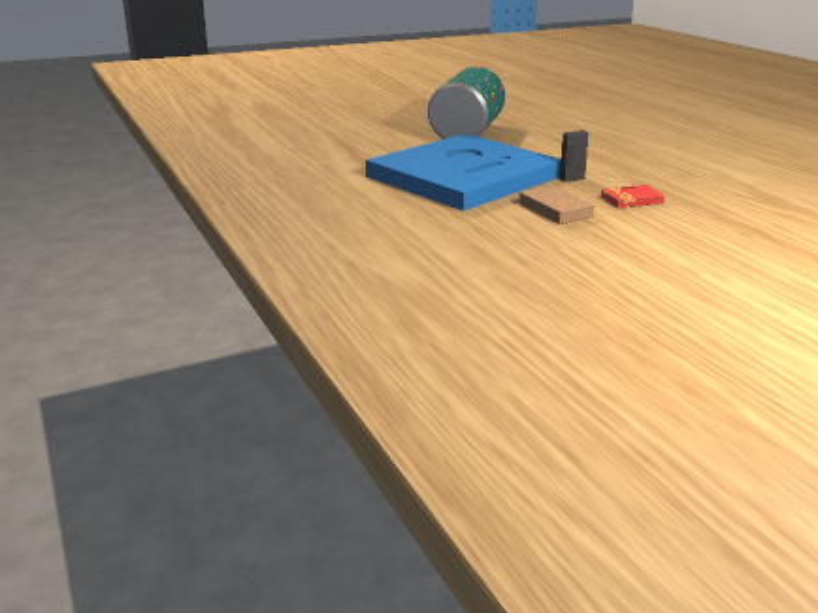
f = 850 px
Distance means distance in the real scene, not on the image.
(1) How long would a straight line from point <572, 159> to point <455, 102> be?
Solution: roughly 18.3 centimetres
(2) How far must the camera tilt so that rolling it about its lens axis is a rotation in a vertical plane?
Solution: roughly 27°
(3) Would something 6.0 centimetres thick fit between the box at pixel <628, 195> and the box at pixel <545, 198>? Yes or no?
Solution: no
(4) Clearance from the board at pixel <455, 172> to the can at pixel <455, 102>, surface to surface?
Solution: roughly 1.2 centimetres
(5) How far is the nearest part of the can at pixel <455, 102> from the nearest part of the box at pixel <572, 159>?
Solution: roughly 14.3 centimetres
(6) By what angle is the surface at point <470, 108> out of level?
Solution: roughly 89°
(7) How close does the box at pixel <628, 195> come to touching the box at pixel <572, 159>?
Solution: roughly 5.6 centimetres
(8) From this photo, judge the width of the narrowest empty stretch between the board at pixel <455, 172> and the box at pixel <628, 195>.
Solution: roughly 6.9 centimetres
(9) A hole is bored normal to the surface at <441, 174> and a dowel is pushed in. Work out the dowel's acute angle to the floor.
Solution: roughly 89°
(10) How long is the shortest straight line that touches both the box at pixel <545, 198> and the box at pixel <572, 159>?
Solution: roughly 5.0 centimetres
